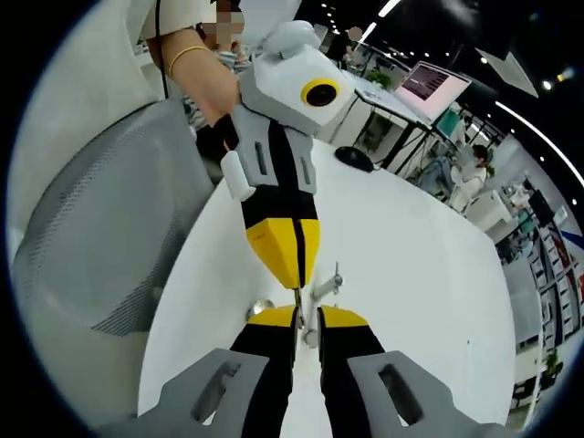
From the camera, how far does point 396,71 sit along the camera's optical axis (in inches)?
138.45

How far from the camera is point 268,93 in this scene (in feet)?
0.349

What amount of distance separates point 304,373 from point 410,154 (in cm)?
200.8

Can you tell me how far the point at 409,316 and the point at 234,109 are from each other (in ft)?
1.176

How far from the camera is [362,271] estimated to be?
0.287 meters

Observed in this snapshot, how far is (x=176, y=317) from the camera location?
0.546ft

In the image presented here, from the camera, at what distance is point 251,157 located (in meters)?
0.114

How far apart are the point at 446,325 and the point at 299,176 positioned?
1.320 feet

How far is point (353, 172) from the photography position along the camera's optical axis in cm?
45.0

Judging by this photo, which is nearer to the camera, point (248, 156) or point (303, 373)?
point (248, 156)

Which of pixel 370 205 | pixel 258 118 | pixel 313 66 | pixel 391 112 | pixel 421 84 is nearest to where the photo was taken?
pixel 313 66

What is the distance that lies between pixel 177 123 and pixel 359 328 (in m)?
0.282

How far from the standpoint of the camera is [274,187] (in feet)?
0.399

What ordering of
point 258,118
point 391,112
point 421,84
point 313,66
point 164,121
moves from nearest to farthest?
point 313,66, point 258,118, point 164,121, point 391,112, point 421,84

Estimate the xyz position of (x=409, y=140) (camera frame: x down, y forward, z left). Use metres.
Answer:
(-0.862, 1.667, -1.124)

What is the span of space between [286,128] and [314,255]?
10.6 cm

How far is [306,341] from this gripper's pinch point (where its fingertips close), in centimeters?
10.2

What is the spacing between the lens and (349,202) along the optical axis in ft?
1.233

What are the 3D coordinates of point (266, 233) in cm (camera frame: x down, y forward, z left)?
(0.6, 11.4, 2.1)

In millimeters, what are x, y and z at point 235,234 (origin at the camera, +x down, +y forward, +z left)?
(17, 256, 90)

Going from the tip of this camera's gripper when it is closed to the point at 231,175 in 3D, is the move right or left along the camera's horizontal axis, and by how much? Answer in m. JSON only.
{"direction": "left", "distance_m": 0.048}

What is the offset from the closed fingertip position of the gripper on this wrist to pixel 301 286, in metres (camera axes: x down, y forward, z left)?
(-0.017, 0.003, 0.004)

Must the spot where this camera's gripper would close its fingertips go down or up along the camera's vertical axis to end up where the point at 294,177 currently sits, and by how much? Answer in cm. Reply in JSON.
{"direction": "up", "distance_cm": 9.6}

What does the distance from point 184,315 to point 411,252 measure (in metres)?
0.406

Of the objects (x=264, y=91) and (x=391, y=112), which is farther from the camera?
(x=391, y=112)

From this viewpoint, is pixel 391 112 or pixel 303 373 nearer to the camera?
pixel 303 373

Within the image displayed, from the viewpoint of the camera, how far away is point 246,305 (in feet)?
0.676
